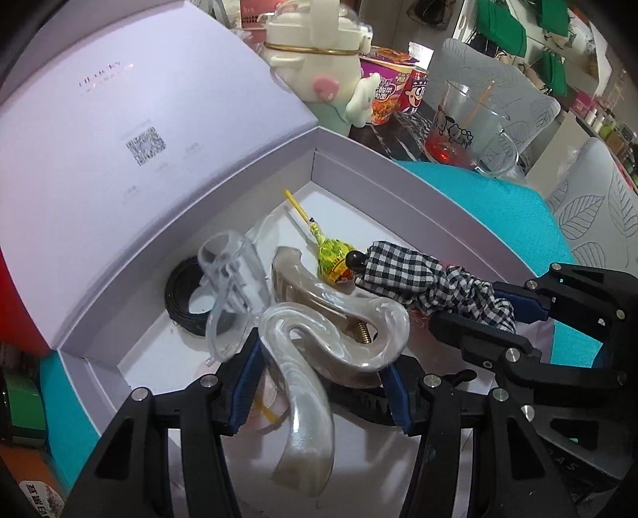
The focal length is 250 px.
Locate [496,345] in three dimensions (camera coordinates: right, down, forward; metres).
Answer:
(0.078, 0.033, 0.082)

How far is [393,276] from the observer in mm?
114

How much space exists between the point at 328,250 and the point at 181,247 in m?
0.085

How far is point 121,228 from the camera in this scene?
0.291 feet

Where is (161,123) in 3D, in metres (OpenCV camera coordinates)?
(-0.087, -0.082, 0.098)

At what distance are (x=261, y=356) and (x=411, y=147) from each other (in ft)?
1.007

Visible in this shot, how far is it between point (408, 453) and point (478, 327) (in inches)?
3.52

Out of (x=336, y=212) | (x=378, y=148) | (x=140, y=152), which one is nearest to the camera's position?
(x=140, y=152)

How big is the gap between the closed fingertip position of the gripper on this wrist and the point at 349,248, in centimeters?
5.5

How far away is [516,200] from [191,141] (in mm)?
340

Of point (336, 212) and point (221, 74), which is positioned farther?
point (336, 212)

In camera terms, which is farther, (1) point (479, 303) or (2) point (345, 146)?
(2) point (345, 146)

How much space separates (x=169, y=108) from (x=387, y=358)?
0.559 feet

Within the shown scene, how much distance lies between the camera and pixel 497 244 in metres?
0.128

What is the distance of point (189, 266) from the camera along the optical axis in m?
0.125

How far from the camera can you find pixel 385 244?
0.390ft

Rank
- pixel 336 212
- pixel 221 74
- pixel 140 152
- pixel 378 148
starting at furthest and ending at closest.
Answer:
1. pixel 378 148
2. pixel 336 212
3. pixel 221 74
4. pixel 140 152

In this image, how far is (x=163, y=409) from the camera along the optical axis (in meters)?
0.060

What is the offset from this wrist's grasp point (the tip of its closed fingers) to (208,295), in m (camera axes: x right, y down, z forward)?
(-0.068, -0.018, 0.012)

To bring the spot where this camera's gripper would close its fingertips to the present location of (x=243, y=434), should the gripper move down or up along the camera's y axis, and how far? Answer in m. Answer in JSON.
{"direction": "down", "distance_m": 0.056}

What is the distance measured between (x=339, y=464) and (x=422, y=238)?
0.160m

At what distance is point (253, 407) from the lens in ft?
0.348

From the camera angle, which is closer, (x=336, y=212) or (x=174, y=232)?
(x=174, y=232)

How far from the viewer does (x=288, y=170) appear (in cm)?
16.1

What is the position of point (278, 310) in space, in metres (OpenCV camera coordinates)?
(-0.016, 0.017, 0.100)

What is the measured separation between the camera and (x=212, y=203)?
121 millimetres

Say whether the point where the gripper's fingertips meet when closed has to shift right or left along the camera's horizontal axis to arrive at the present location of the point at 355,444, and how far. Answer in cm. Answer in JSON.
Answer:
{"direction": "right", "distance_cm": 2.2}
